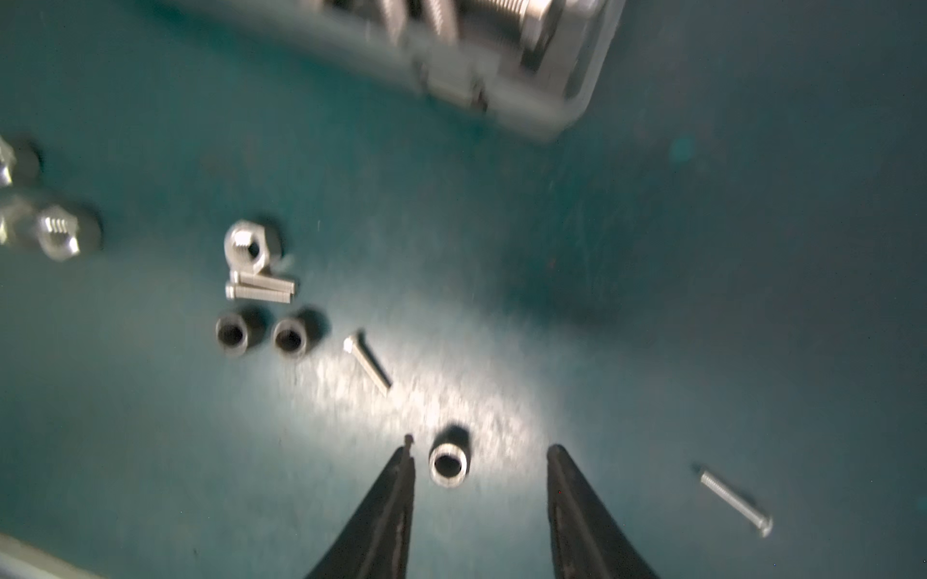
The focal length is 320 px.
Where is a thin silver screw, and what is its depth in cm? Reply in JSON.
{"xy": [236, 292], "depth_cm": 18.2}
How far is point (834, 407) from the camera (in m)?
0.17
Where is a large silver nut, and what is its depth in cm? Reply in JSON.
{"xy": [252, 242], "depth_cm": 17.9}
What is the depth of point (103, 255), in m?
0.20
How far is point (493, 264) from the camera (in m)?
0.17
